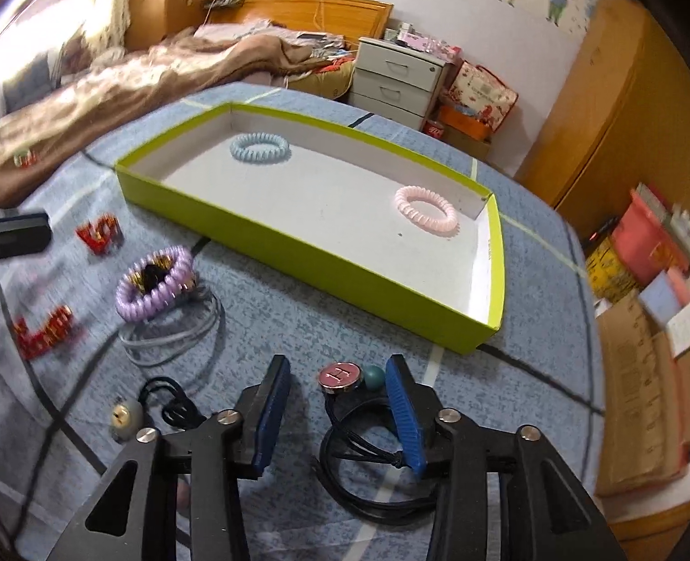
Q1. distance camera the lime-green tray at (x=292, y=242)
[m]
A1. I'd say 0.131 m.

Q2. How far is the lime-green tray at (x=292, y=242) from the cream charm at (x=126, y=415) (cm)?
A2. That's roughly 11.3 cm.

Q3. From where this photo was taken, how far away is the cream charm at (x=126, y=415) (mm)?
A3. Somewhere near 82 mm.

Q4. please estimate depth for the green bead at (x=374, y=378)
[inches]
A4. Roughly 4.8 in.

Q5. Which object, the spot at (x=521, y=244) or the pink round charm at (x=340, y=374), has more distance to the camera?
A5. My answer is the spot at (x=521, y=244).

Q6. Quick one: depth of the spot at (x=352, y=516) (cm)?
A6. Roughly 8.9 cm.

